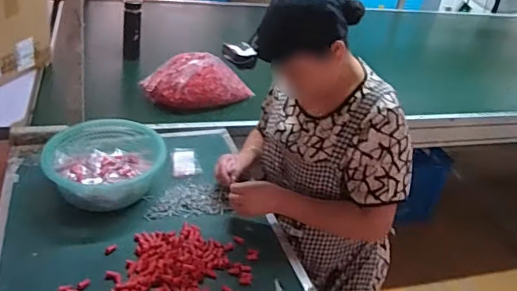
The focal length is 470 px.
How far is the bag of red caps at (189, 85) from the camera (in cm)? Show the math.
Edge pixels: (140, 87), (249, 88)
True size ~ 36.5 cm
Size in pixels = sqrt((249 - 140)**2 + (88 - 87)**2) = 109 px
Distance = focal length * true size / size in pixels = 470 * 36.5 / 109 = 157.4 cm
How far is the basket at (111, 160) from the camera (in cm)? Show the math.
Edge pixels: (39, 161), (166, 161)
True size ~ 31.4 cm
Size in pixels = 166 - 39 = 127 px
Distance = focal length * true size / size in pixels = 470 * 31.4 / 127 = 116.2 cm
